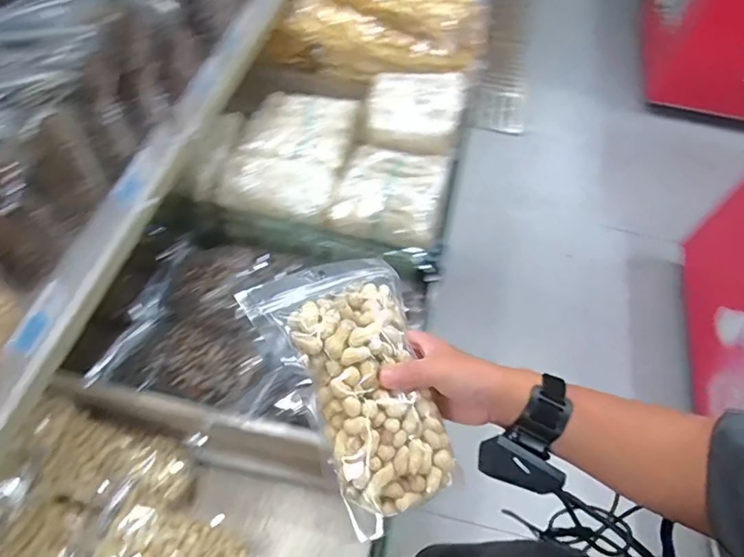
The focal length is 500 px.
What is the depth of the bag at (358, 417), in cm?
42.8
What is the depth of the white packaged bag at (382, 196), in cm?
89.6
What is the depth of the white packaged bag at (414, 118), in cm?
96.2
